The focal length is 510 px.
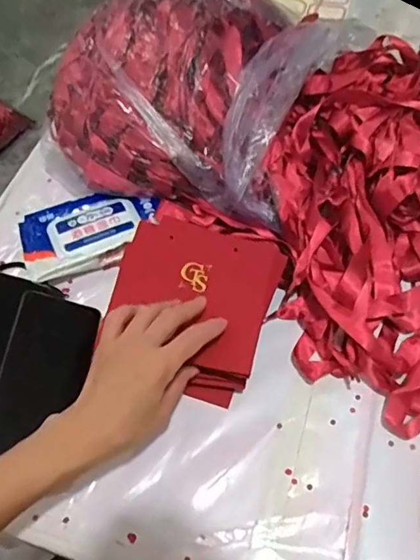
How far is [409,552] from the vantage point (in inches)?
16.31

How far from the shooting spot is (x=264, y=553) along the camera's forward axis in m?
0.41

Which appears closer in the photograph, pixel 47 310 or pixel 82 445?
pixel 82 445

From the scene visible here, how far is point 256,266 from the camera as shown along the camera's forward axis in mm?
486

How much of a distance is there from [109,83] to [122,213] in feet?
0.43

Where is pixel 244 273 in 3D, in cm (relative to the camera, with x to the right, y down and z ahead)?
(3.3, -0.6, 48.5)

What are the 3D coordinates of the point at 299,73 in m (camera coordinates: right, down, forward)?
(0.091, -0.208, 0.522)

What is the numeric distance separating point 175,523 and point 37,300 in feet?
0.78

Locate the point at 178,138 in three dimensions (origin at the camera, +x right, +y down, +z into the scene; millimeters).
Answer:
(-32, -144, 526)

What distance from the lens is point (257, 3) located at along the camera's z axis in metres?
0.58

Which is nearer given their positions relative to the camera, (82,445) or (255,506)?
(82,445)

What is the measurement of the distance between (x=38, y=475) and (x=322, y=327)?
290 millimetres

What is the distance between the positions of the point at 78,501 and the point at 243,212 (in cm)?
31.5

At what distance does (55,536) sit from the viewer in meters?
0.42

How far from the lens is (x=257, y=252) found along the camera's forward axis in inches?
19.32

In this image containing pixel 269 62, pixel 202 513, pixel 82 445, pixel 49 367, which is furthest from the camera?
pixel 269 62

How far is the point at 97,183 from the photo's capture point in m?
0.57

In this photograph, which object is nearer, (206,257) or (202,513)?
(202,513)

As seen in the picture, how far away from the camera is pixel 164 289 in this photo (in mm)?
481

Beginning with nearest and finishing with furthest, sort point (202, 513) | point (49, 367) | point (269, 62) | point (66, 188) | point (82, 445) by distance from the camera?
1. point (82, 445)
2. point (202, 513)
3. point (49, 367)
4. point (269, 62)
5. point (66, 188)

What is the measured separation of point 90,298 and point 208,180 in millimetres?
181

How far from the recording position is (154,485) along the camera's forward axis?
44.0cm
